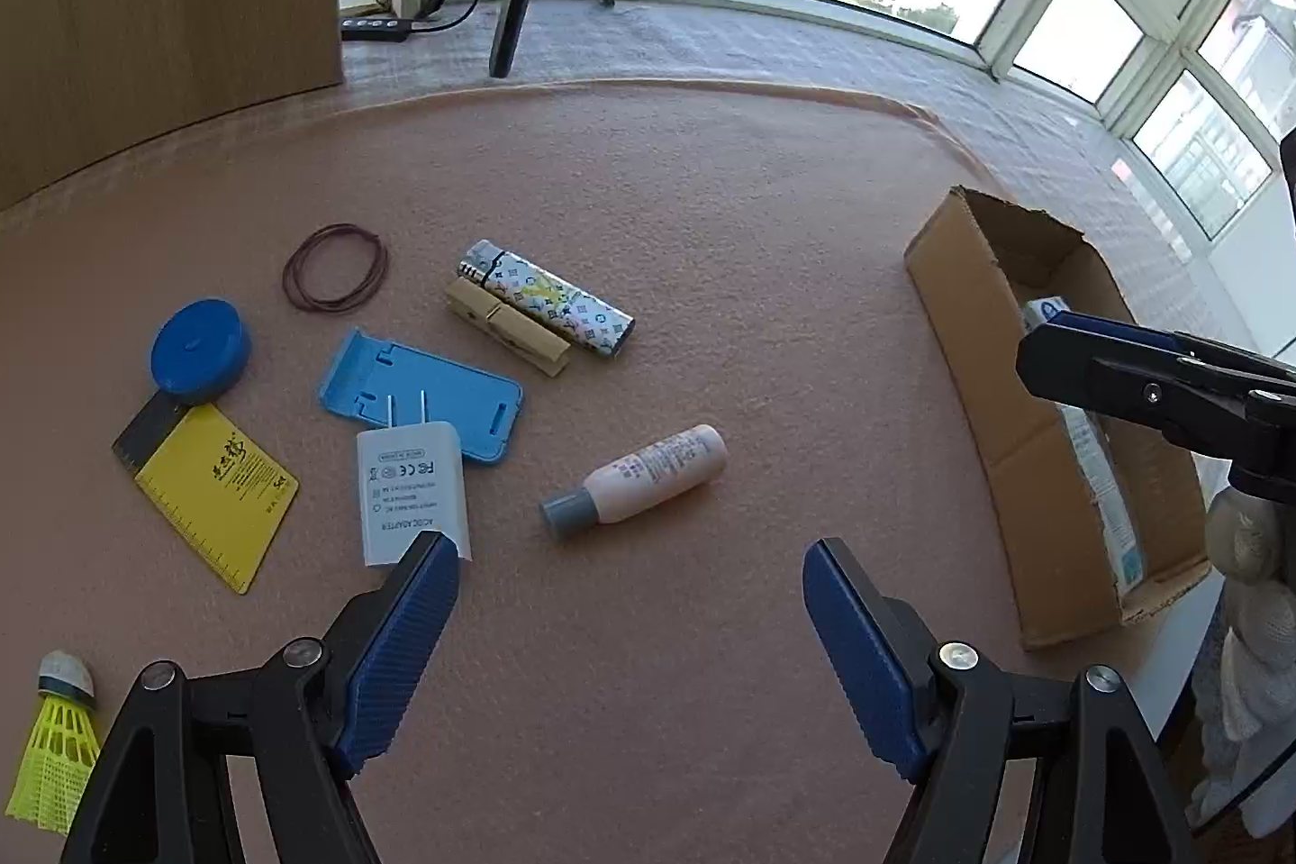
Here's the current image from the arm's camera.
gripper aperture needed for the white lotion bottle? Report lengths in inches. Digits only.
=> 0.8
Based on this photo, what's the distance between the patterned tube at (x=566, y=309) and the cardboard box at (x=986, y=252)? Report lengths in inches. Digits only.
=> 8.6
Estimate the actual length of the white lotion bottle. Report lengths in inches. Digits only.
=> 2.8
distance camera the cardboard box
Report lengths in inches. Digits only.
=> 9.6
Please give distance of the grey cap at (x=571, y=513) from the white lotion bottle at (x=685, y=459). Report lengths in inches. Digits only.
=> 1.8
